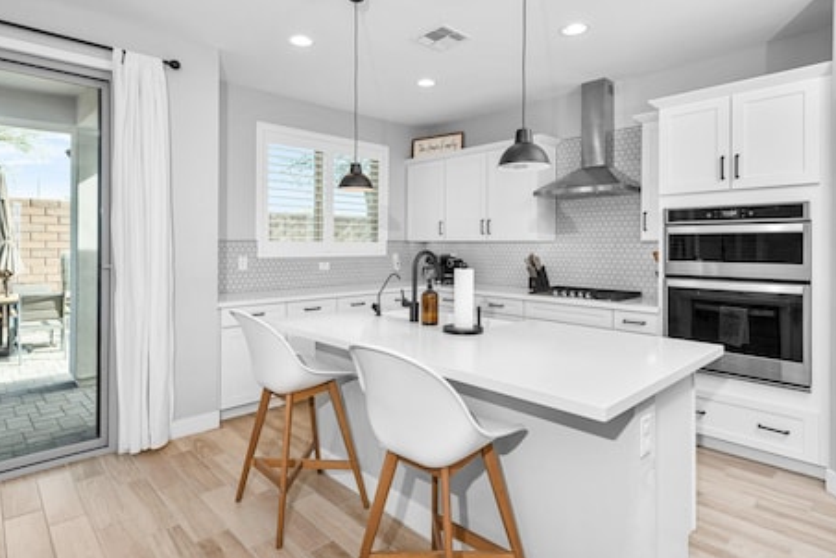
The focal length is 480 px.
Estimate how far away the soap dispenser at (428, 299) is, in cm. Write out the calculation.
Edge pixels: (430, 278), (429, 325)
Physical size ~ 23.8 cm
Size in pixels = sqrt((430 - 429)**2 + (325 - 278)**2) = 47 px
Depth = focal length * physical size / size in pixels = 480 * 23.8 / 47 = 243.1 cm
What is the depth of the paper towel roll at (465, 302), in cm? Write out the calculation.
Edge pixels: (465, 266), (465, 330)
Physical size ~ 28.8 cm
Size in pixels = 330 - 266 = 64 px
Depth = focal length * physical size / size in pixels = 480 * 28.8 / 64 = 216.0 cm
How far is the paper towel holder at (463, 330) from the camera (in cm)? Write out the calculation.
Edge pixels: (443, 331), (481, 310)
Physical size ~ 20.0 cm
Size in pixels = sqrt((481 - 443)**2 + (331 - 310)**2) = 43 px
Depth = focal length * physical size / size in pixels = 480 * 20.0 / 43 = 223.3 cm
